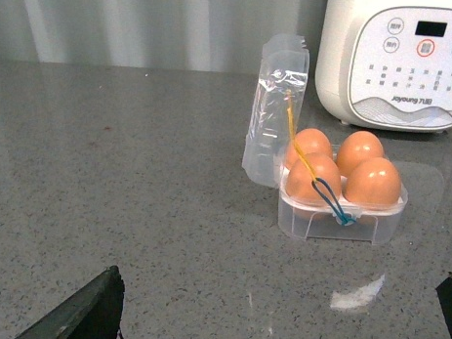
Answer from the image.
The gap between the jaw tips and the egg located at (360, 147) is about 0.256 m.
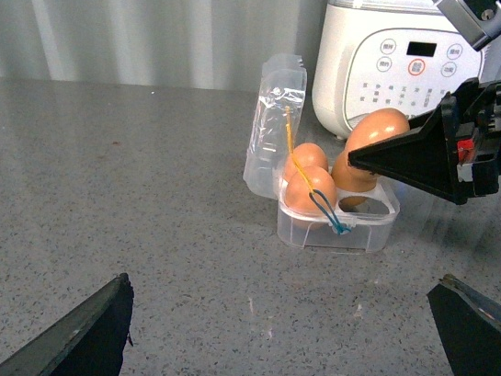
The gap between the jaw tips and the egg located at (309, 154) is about 0.243 m.
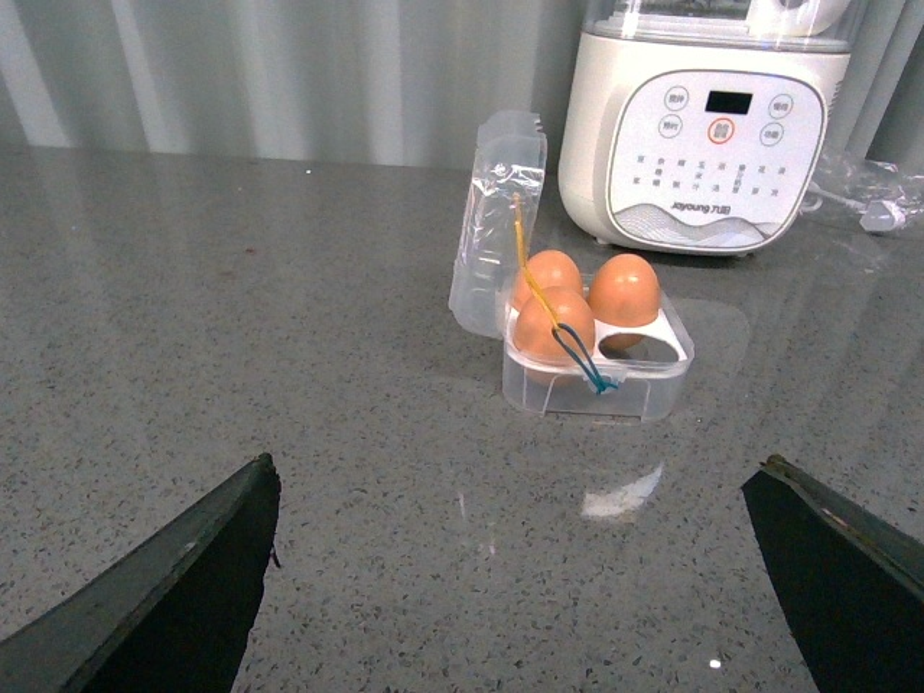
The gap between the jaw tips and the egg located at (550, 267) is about 0.245 m.
